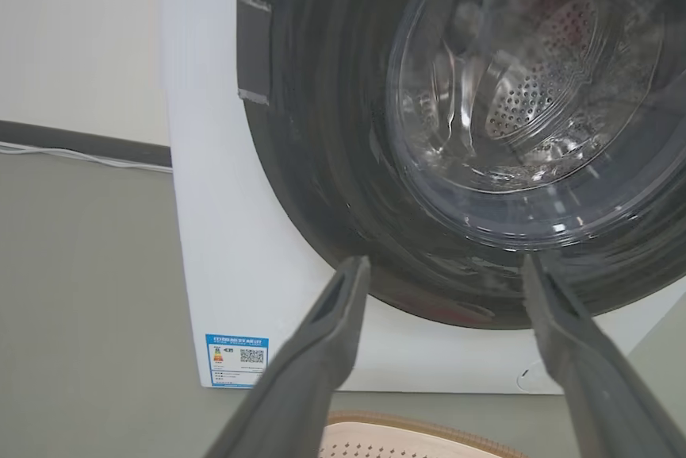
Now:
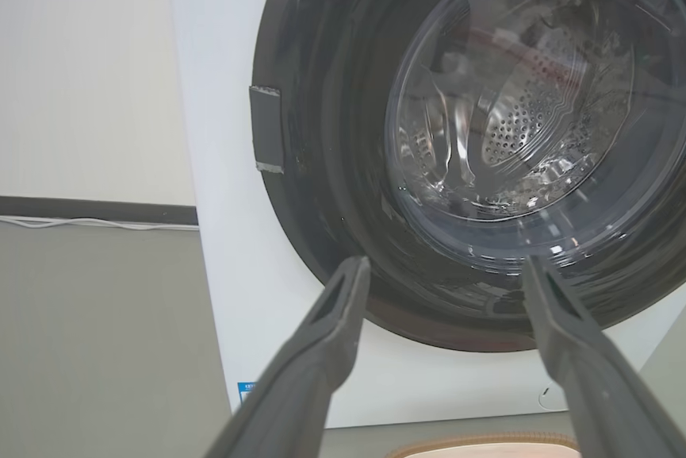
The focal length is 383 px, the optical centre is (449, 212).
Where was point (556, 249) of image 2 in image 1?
[559, 227]
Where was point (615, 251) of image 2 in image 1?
[623, 233]
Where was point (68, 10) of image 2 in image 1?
out of view
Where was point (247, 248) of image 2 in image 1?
[223, 190]
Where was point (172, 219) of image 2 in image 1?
[150, 159]
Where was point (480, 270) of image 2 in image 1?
[475, 241]
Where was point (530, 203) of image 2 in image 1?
[536, 177]
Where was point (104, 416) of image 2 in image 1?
[62, 356]
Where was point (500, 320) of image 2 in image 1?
[490, 297]
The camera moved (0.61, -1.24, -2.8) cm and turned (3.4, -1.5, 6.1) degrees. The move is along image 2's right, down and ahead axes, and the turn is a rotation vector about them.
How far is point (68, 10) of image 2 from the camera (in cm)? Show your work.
Match in image 1: out of view, so can't triangulate
Depth ~ 70.9 cm
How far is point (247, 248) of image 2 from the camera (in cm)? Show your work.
Match in image 1: (223, 190)
Lens distortion: small
Corrected for the turn = (223, 190) rotated by (-3.4, 1.5, -6.1) degrees = (236, 236)
Disparity in y = 236 - 248 = -12 px
Pixels from centre = 236 - 212 = 24 px
Depth = (focal length * move down - pixels from centre * move ahead) / disparity = (383 * (-1.24) - 24 * (-2.8)) / (-12) = (-474.92 - (-67.2)) / (-12) = -407.72 / (-12) = 34.0 cm
